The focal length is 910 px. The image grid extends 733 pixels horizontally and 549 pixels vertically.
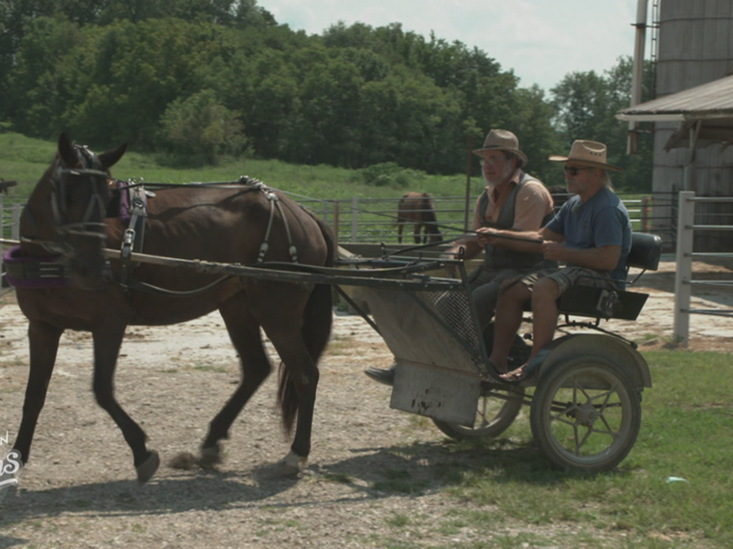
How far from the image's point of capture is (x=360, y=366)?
30.3 ft

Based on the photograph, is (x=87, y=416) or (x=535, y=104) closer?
(x=87, y=416)

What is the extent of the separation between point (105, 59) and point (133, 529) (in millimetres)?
73117

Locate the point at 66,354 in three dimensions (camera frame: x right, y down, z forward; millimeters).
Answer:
(-3131, 833, 9474)

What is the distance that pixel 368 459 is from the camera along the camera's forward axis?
5.92 metres

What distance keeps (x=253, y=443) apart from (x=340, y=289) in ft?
4.05

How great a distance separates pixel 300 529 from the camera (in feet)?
15.0

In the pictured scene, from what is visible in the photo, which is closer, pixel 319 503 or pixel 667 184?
pixel 319 503

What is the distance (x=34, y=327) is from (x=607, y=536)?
3.37m

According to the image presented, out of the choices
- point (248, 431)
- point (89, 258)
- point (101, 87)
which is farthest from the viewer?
point (101, 87)

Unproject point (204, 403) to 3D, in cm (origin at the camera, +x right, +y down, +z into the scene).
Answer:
(-132, 105, 742)

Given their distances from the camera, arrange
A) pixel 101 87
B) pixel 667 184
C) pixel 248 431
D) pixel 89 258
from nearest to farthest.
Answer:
pixel 89 258, pixel 248 431, pixel 667 184, pixel 101 87

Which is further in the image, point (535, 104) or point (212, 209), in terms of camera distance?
point (535, 104)

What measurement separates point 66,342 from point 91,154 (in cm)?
548

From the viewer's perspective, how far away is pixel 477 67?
79.3 metres

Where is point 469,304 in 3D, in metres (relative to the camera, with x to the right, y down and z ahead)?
(0.63, 0.18, 5.59)

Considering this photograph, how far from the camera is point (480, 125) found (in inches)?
2693

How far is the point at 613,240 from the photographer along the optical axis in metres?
5.46

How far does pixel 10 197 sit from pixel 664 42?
1882 cm

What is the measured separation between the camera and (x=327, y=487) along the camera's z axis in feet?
17.5

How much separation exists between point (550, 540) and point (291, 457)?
180 centimetres

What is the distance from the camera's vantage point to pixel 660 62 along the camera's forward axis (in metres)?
25.5

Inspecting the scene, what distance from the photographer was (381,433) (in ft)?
21.6
